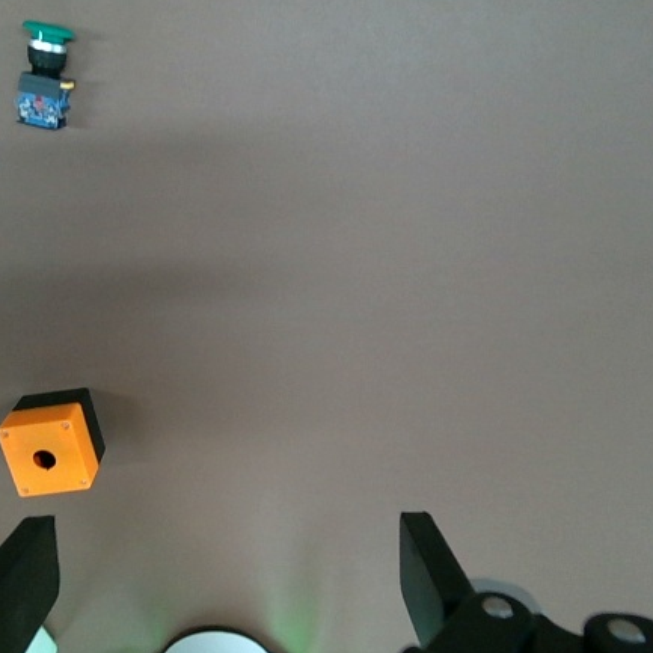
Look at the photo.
### How far must the jaws travel forward to reach the level of the orange box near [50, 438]? Tell me briefly.
Roughly 37.2 centimeters ahead of the tips.

### Can you confirm the orange box lies to the right of the end effector? (yes/no)
no

